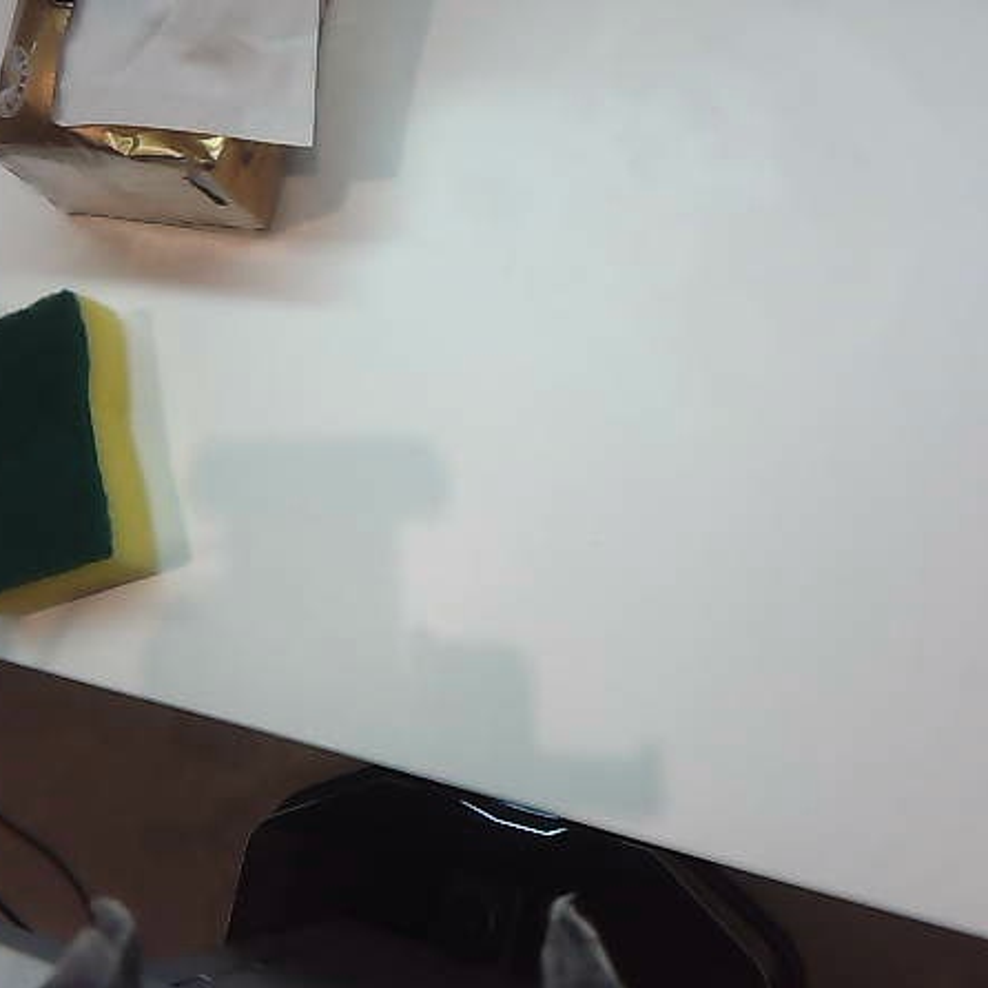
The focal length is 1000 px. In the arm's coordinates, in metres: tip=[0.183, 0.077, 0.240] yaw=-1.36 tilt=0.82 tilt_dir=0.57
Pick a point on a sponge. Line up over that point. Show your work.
Sponge: pixel (40, 444)
Spot straight below the gripper: (681, 798)
Offset right in the image ≈ -0.219 m
Offset up in the image ≈ 0.117 m
Image right, in the arm's axes = (cos(yaw), sin(yaw)) = (cos(-1.36), sin(-1.36)) = (0.209, -0.978)
Image up, in the arm's axes = (-sin(yaw), cos(yaw)) = (0.978, 0.209)
Move = offset right × image right + offset up × image up = -0.219 × (0.209, -0.978) + 0.117 × (0.978, 0.209) = (0.069, 0.239) m
Target = tip + move = (0.183, 0.077) + (0.069, 0.239) = (0.252, 0.316) m
Distance to move = √(0.069² + 0.239²) = 0.249 m
Lined up to begin with (within 0.02 m)? 0.249 ≥ 0.02, so no
